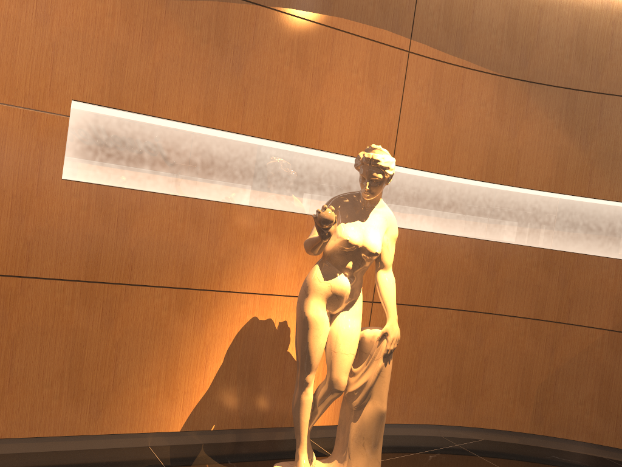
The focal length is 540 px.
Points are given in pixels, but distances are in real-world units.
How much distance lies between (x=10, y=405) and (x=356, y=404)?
5.80 ft

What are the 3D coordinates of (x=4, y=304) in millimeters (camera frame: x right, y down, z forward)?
(-1526, 355, 2683)

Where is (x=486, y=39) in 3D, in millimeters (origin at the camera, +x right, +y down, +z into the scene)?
(1212, -1342, 3725)

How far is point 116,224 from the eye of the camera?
9.42 ft

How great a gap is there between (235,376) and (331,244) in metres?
1.08

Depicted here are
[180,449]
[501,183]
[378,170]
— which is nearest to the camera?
[378,170]

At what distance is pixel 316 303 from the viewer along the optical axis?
9.01 feet

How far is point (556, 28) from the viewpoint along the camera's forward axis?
381 cm

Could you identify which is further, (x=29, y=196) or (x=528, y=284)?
(x=528, y=284)

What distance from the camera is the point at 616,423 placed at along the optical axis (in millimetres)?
3866

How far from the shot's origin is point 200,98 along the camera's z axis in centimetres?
300

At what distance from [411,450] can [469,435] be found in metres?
0.61

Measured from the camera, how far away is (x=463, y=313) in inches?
150

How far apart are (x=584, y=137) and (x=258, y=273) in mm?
2527

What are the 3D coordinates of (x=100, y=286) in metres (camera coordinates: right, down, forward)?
(-1.12, 0.28, 2.86)

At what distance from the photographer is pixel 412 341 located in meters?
3.72

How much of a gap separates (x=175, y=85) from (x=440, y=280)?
216 centimetres

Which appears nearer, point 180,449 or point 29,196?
point 29,196

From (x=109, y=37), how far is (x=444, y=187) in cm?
228

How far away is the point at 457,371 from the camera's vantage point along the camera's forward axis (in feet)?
12.6

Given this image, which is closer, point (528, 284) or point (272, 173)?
point (272, 173)

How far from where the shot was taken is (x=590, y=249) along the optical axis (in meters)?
3.87

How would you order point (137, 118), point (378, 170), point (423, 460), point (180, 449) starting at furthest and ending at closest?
point (423, 460), point (180, 449), point (137, 118), point (378, 170)
